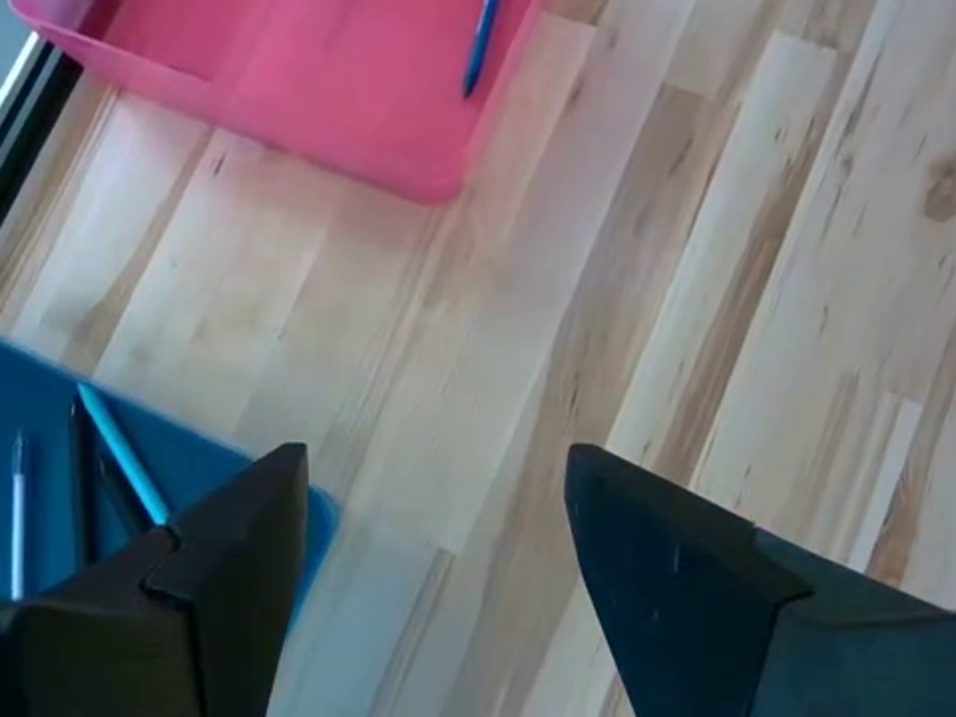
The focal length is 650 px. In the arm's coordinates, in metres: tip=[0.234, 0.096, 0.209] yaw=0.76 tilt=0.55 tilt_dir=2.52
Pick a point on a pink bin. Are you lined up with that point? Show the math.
Pink bin: at (327, 76)
Where the gripper would land: (461, 484)
Error right in the picture ≈ -0.072 m
Error up in the picture ≈ 0.233 m
Picture right, in the arm's axes = (cos(yaw), sin(yaw)) = (cos(0.76), sin(0.76)) = (0.725, 0.689)
Picture up, in the arm's axes = (-sin(yaw), cos(yaw)) = (-0.689, 0.725)
Move = error right × picture right + error up × picture up = -0.072 × (0.725, 0.689) + 0.233 × (-0.689, 0.725) = (-0.213, 0.119) m
New position = tip + move = (0.234, 0.096) + (-0.213, 0.119) = (0.021, 0.215) m
Length of the move = √((-0.213)² + 0.119²) = 0.244 m
Lined up (within 0.02 m)? 0.244 ≥ 0.02, so no
